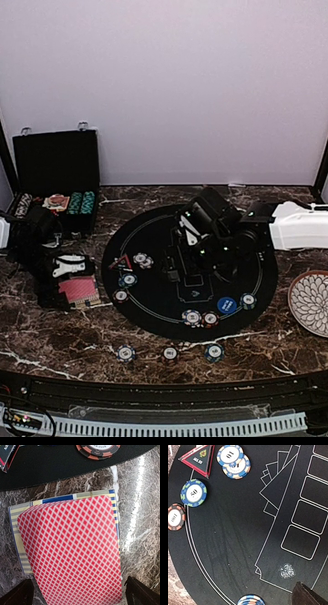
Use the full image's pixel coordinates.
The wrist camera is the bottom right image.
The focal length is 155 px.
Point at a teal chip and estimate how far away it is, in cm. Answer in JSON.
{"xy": [194, 493], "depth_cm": 22.4}
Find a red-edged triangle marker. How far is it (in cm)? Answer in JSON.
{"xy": [198, 457], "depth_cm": 23.4}
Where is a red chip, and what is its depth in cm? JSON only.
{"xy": [175, 517], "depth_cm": 23.3}
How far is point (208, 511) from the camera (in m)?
0.225
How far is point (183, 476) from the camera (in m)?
0.245
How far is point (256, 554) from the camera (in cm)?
19.8
